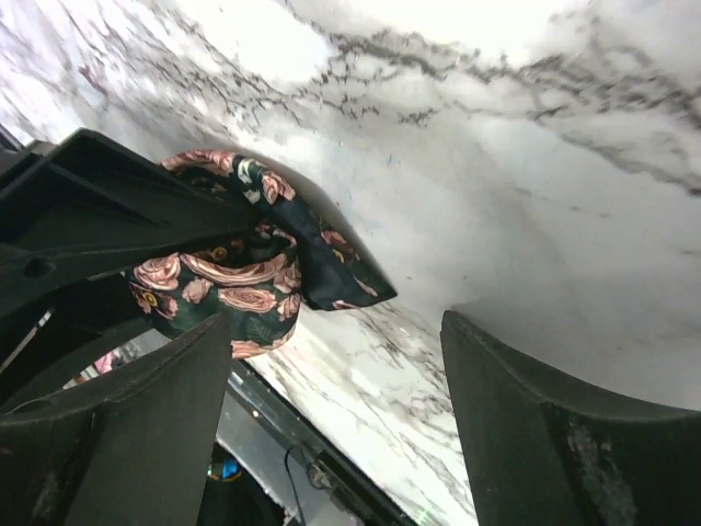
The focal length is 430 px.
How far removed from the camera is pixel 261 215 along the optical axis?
0.179 metres

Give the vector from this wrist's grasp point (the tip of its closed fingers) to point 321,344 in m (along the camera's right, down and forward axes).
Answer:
(-0.012, 0.025, 0.093)

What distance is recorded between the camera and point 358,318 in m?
0.195

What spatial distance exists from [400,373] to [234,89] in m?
0.138

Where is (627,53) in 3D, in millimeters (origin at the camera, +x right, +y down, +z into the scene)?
(48, -37, 75)

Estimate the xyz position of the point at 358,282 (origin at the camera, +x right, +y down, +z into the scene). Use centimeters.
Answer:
(0.2, 0.6, 16.4)

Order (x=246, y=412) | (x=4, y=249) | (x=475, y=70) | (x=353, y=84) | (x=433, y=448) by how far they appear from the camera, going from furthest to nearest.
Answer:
(x=246, y=412)
(x=433, y=448)
(x=4, y=249)
(x=353, y=84)
(x=475, y=70)

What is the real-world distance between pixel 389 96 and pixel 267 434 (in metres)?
0.464

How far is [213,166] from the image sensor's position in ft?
0.580

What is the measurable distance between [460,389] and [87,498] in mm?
92

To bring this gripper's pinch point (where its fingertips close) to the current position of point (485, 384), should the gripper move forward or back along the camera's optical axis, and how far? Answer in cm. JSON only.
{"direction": "back", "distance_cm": 4.9}

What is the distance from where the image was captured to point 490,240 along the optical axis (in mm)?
119

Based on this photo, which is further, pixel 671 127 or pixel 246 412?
pixel 246 412

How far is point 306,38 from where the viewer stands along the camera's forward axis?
12.1 centimetres

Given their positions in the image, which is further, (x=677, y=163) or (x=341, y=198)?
(x=341, y=198)

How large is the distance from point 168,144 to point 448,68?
174 mm

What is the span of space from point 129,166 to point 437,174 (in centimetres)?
12.8

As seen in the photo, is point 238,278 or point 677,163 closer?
point 677,163

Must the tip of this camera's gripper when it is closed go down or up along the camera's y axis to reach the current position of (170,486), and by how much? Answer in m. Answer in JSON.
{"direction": "down", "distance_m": 0.031}

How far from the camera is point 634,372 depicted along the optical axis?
11.2 cm

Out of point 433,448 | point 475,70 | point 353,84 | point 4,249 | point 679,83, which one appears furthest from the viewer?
point 433,448

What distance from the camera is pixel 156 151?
24.0cm

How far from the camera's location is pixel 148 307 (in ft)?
0.583

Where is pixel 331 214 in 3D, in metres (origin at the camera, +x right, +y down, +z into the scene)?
(-0.008, -0.019, 0.162)

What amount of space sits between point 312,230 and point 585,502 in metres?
0.123

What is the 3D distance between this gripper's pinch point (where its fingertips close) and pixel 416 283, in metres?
0.031

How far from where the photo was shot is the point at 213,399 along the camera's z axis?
12.6 centimetres
